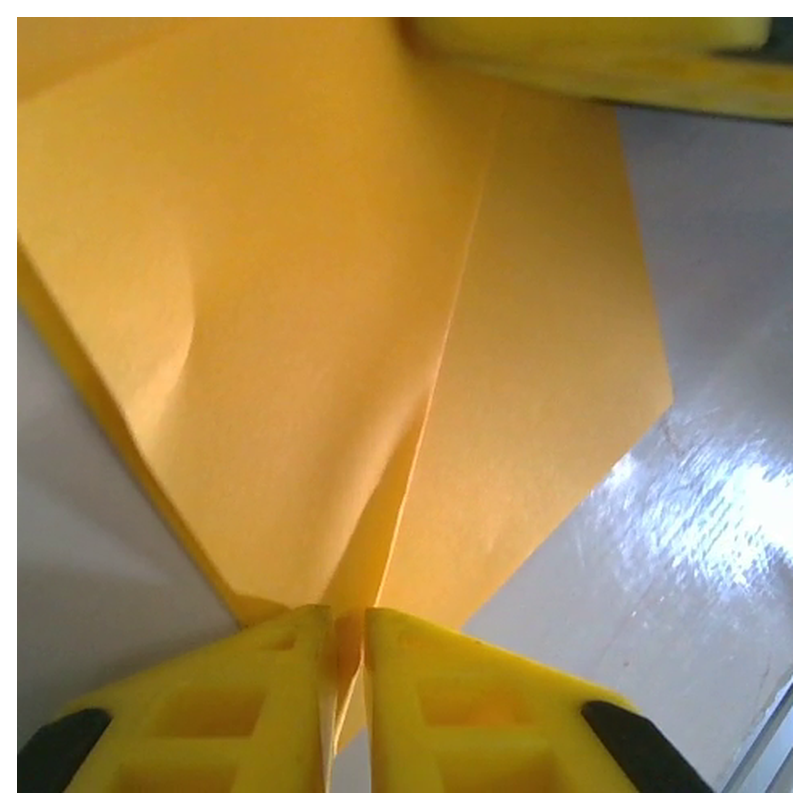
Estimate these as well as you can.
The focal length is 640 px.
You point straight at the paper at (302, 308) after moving 0.006 m left and 0.048 m up.
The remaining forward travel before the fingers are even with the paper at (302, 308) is 0.009 m.
